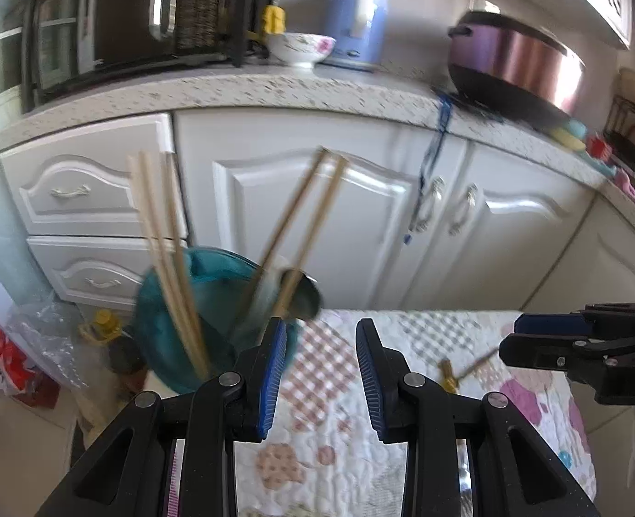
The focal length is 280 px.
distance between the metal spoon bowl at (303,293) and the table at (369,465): 19.3 cm
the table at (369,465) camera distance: 22.2 cm
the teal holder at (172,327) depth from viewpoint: 20.6 cm
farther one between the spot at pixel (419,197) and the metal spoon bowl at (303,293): the spot at pixel (419,197)
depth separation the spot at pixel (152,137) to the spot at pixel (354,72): 15.5 cm
